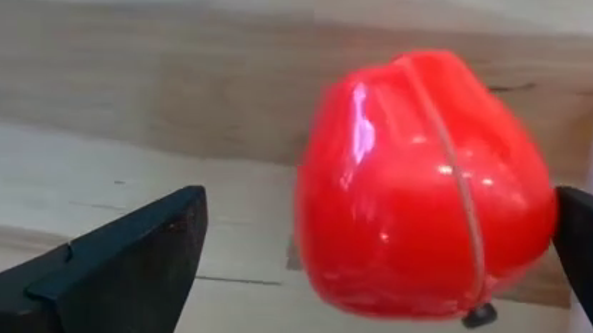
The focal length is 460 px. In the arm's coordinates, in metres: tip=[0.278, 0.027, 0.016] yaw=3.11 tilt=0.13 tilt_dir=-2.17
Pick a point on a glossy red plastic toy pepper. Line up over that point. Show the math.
Glossy red plastic toy pepper: pixel (425, 190)
Where the gripper would land: (389, 211)
Offset right in the picture ≈ 0.004 m
Offset up in the picture ≈ 0.013 m
Picture right, in the arm's axes = (cos(yaw), sin(yaw)) = (cos(3.11), sin(3.11)) = (-1.000, 0.032)
Picture up, in the arm's axes = (-sin(yaw), cos(yaw)) = (-0.032, -1.000)
Move = offset right × picture right + offset up × picture up = 0.004 × (-1.000, 0.032) + 0.013 × (-0.032, -1.000) = (-0.004, -0.013) m
Target = tip + move = (0.278, 0.027) + (-0.004, -0.013) = (0.274, 0.014) m
Distance to move = √((-0.004)² + (-0.013)²) = 0.014 m
Lined up before moving (within 0.02 m)? 0.014 < 0.02, so yes
